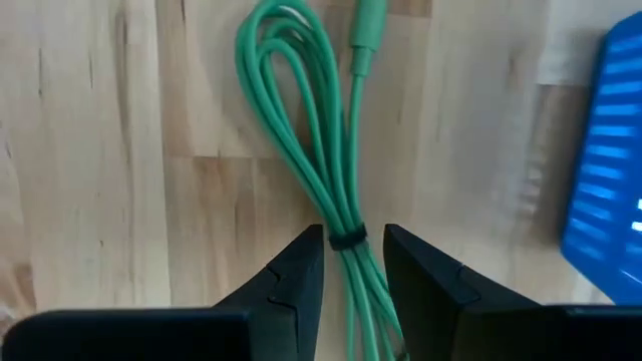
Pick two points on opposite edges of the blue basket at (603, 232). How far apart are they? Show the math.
True size ~ 8.9 cm
Edge pixels: (601, 46), (601, 290)
Size in pixels = 290 - 46 = 244 px
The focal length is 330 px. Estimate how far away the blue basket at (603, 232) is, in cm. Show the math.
Depth = focal length * true size / size in pixels = 330 * 8.9 / 244 = 12.0 cm
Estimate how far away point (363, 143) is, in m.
0.119
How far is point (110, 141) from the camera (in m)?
0.107
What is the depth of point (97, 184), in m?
0.109
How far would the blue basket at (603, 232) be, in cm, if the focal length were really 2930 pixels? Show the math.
Depth = focal length * true size / size in pixels = 2930 * 8.9 / 244 = 106.9 cm
